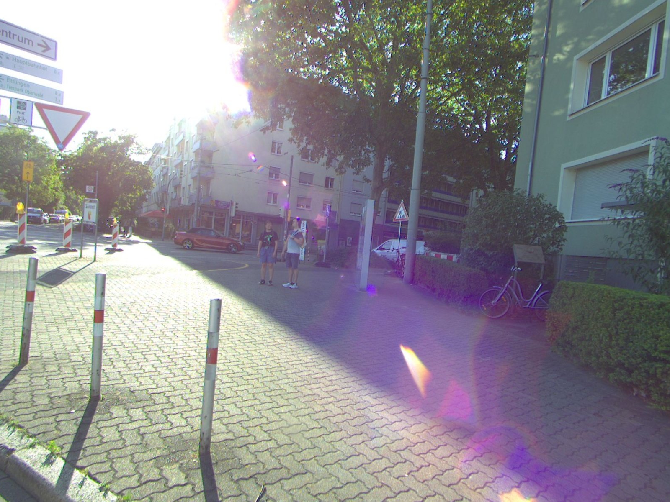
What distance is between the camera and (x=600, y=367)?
4.87m

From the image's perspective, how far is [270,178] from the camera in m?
46.4

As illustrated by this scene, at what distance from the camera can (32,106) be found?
6.81m

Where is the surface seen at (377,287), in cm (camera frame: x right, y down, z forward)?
(124, 106, 1231)

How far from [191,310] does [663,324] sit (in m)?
6.25

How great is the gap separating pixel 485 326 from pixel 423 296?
3611 mm

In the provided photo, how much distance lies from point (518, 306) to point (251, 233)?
128 feet

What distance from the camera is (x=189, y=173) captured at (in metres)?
46.8

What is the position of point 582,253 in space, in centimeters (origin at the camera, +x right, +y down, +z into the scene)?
(632, 7, 1069)

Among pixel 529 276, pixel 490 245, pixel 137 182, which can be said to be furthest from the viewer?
pixel 137 182

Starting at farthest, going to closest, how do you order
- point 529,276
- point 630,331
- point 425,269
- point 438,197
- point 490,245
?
point 438,197
point 425,269
point 529,276
point 490,245
point 630,331

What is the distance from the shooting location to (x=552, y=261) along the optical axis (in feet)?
31.7

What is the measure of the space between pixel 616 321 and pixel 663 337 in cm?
59

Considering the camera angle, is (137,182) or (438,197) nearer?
(137,182)

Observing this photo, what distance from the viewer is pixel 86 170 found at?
38985mm

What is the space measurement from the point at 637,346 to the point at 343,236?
47331 millimetres

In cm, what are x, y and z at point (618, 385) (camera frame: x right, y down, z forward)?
(323, 147, 474)

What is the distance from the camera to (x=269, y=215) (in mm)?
46269

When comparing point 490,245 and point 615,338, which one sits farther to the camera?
point 490,245

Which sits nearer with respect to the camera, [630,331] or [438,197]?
[630,331]

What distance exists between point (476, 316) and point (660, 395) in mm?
4728

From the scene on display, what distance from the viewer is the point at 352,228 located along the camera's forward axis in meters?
52.4

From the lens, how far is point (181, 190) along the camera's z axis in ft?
167
